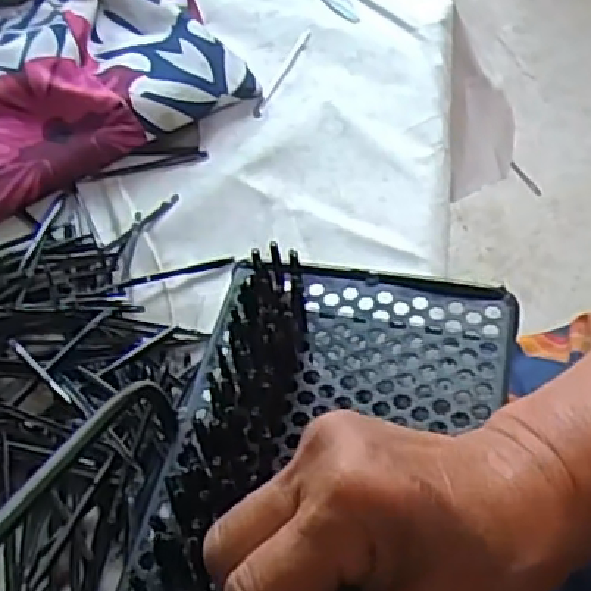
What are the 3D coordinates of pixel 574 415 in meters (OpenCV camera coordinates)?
(0.092, 0.039, 0.276)

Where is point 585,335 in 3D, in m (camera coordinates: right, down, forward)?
(0.170, 0.024, 0.489)

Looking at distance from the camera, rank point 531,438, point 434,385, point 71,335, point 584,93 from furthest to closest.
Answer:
1. point 584,93
2. point 71,335
3. point 434,385
4. point 531,438

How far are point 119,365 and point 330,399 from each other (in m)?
0.150

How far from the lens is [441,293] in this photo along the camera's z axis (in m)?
0.416

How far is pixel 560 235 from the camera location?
1.299 metres

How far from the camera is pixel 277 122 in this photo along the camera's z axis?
62.8cm

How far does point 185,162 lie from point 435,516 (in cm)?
42.2

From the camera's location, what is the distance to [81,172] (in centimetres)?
58.8

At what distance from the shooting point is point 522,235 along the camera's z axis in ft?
4.255

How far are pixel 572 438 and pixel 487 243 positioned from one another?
1.044 metres

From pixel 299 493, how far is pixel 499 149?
2.321 feet

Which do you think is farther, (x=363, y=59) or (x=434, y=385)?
(x=363, y=59)

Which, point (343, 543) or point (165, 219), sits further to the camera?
point (165, 219)

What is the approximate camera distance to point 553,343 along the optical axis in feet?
1.742

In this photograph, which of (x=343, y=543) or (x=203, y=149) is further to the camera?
(x=203, y=149)

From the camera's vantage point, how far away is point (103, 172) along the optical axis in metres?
0.594

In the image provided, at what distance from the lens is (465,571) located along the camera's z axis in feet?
0.769

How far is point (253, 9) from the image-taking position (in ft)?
2.379

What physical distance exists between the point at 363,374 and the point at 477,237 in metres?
0.944

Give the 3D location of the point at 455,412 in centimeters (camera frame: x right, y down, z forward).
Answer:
(7.1, 5.2, 37.4)

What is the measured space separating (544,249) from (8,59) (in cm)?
89.0

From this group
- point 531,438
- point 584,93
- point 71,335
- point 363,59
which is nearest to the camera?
point 531,438
